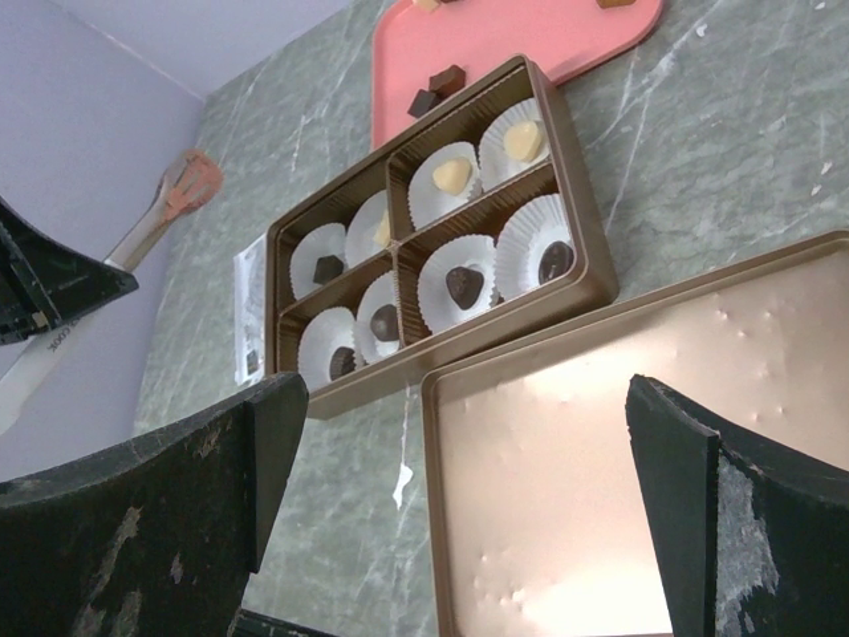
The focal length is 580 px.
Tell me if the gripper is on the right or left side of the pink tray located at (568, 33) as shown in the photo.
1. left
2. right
1

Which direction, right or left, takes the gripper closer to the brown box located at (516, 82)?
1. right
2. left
1

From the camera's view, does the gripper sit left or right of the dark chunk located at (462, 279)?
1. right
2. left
1

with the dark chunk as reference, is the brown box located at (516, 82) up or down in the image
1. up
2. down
1

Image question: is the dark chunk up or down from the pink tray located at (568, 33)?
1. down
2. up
1

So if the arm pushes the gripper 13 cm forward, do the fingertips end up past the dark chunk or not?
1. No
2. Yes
1

